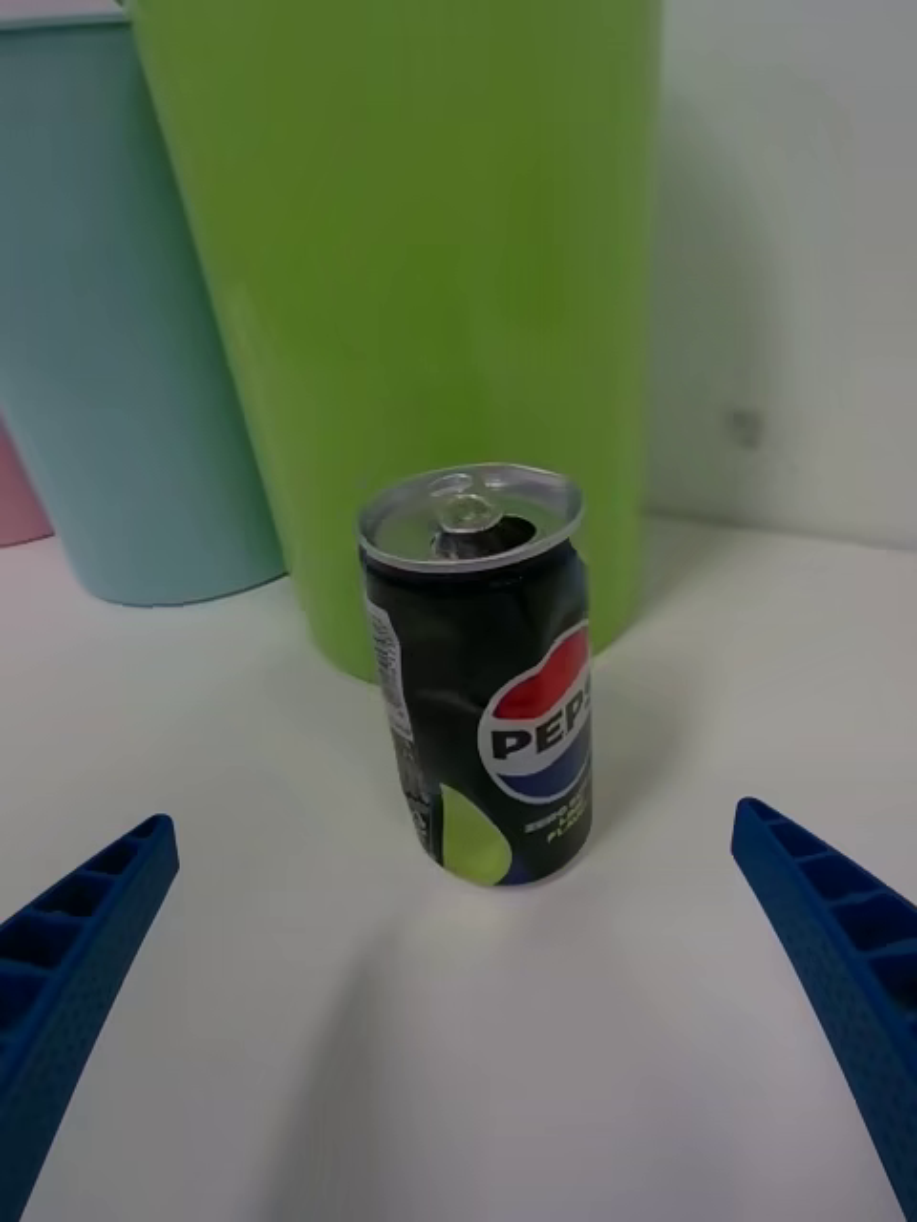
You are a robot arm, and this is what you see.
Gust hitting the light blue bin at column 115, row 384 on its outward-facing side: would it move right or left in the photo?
right

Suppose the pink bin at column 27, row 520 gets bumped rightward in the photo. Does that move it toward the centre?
yes

